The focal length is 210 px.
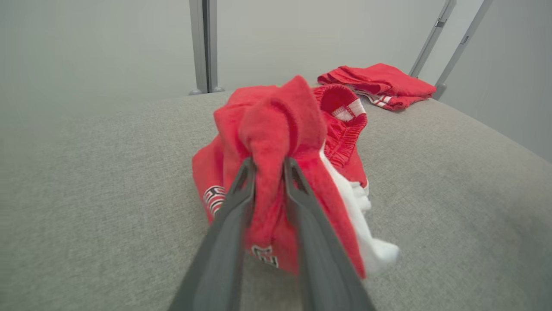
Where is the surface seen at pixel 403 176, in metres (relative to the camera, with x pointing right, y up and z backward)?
(0.144, -0.030, -0.237)

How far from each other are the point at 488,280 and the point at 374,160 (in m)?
0.142

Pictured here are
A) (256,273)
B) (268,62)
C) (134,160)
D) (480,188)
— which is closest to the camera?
(256,273)

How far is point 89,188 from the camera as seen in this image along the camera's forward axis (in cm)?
16.7

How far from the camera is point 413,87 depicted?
1.422 feet

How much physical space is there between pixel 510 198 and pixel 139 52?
716 millimetres

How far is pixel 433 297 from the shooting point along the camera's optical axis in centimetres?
14.6

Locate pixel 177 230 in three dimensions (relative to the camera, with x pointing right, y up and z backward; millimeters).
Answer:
(-72, -58, -151)

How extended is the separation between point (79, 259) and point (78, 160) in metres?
0.106

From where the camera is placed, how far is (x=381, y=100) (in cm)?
37.6

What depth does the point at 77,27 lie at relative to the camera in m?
0.403

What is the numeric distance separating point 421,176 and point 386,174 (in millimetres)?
49

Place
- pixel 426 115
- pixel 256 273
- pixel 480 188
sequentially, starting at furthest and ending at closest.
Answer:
pixel 426 115 → pixel 480 188 → pixel 256 273

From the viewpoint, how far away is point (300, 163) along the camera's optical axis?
0.336 feet

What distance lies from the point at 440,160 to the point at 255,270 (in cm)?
28.0

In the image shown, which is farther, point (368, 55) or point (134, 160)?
point (368, 55)

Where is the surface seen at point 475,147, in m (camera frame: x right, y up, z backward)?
(0.317, 0.004, -0.324)

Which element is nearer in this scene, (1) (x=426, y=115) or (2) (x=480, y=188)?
(2) (x=480, y=188)

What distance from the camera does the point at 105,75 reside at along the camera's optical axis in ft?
1.562

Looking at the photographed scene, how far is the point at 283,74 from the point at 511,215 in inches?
25.38

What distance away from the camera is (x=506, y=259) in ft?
0.588

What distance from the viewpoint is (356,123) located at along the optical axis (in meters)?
0.251

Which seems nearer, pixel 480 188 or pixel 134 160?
pixel 134 160
